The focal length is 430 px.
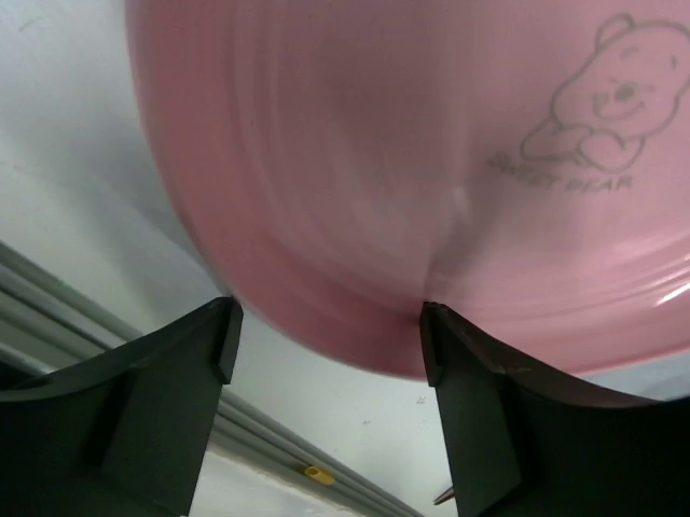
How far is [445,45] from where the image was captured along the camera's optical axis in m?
0.089

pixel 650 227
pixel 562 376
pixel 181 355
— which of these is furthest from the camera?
pixel 650 227

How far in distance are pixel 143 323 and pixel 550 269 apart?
0.151 meters

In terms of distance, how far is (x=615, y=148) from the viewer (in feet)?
0.370

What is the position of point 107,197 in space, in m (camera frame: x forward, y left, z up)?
(0.116, 0.065, 0.018)

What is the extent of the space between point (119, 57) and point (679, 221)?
0.161 meters

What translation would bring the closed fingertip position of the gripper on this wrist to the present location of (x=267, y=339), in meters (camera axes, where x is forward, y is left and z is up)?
(0.028, 0.026, -0.016)

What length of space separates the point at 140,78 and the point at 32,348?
0.136 metres

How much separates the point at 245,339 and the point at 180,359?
0.070m

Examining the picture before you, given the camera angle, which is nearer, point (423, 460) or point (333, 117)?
point (333, 117)

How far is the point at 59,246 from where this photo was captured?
5.08 inches

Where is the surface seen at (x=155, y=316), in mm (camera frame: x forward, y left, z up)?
(160, 72, -20)

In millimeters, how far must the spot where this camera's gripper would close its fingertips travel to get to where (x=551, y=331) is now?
83

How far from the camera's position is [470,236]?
0.131 metres

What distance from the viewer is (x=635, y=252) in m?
0.138

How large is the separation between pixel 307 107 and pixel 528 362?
74 millimetres

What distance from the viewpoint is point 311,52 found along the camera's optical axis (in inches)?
3.44

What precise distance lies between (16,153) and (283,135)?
0.067m

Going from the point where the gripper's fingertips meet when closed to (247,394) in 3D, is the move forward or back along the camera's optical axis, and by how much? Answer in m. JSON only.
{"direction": "forward", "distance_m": 0.066}

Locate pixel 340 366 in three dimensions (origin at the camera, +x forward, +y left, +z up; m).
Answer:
(0.199, 0.002, -0.049)

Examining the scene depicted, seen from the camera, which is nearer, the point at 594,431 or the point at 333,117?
the point at 594,431

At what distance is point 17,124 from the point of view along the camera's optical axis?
9.8 centimetres

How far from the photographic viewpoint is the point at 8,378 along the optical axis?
0.174 meters

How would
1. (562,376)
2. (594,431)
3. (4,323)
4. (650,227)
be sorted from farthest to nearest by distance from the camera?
(4,323) > (650,227) > (562,376) > (594,431)

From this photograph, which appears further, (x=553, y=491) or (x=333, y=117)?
(x=333, y=117)

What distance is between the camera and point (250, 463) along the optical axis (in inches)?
11.09

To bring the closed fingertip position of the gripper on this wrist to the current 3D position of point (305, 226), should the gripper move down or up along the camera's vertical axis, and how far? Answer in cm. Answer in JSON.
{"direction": "up", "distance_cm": 2.7}
